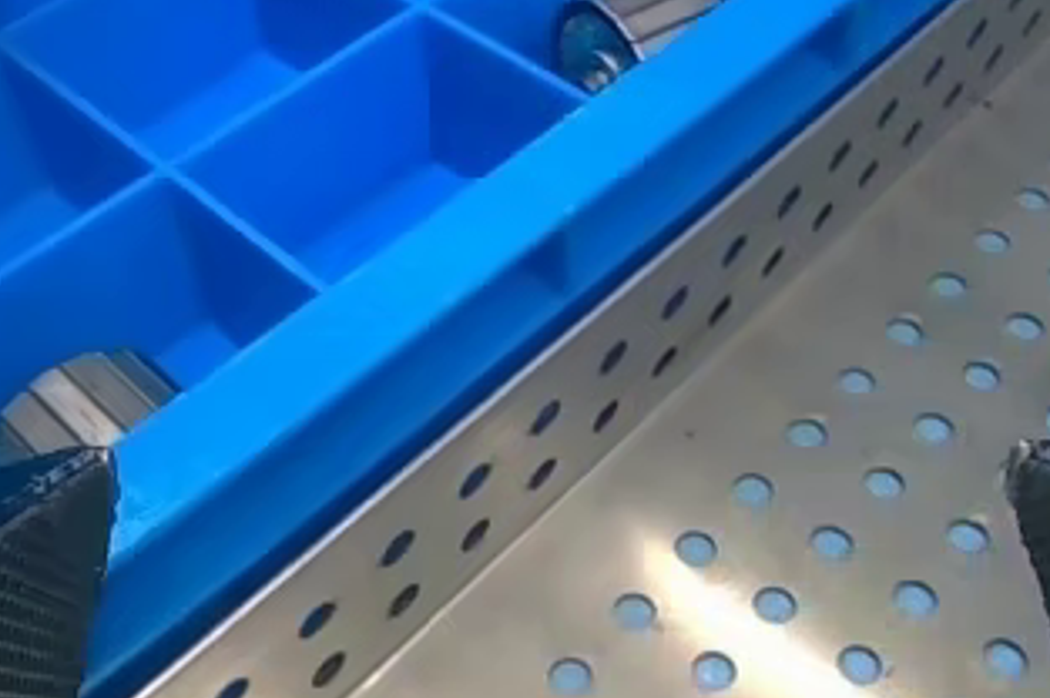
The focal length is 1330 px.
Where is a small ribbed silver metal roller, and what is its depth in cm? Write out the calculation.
Location: (82, 404)
Endpoints: (0, 417), (172, 388)
Span in the image = sqrt((172 - 0)^2 + (417 - 388)^2) = 174 px
Actual span ≈ 2.5 cm
Distance = focal length * actual span / span in the image = 1330 * 2.5 / 174 = 19.1 cm
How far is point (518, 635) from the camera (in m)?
0.206
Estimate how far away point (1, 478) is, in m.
0.091
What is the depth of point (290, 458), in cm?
16.9
